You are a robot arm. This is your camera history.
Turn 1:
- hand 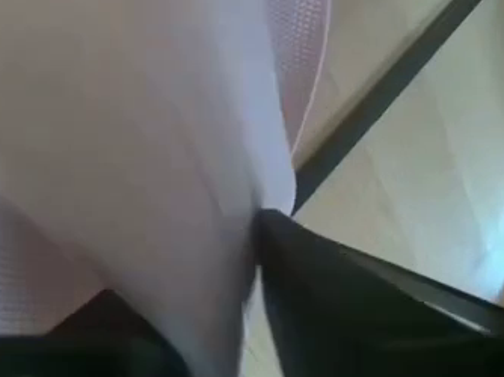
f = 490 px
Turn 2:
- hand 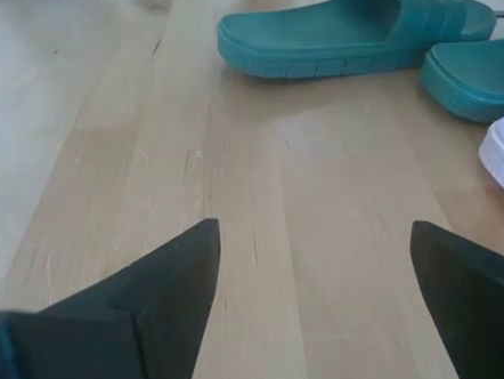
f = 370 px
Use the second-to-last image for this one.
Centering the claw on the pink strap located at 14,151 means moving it 4.2 cm left and 2.6 cm up.
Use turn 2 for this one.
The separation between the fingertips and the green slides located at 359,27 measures 26.2 cm.
